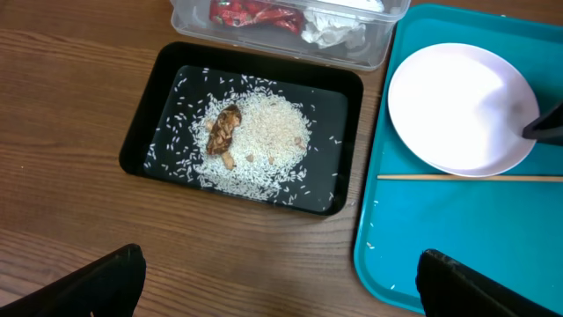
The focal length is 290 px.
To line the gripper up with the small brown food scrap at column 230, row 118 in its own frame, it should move 6.7 cm left and 4.2 cm down.
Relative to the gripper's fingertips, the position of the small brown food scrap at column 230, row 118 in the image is higher.
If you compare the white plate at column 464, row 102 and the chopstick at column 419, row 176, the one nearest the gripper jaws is the chopstick.
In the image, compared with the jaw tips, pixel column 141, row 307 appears lower.
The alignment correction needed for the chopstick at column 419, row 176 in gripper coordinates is 17.0 cm right and 10.3 cm down.
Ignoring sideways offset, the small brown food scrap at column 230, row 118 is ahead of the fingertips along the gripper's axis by 28.2 cm.
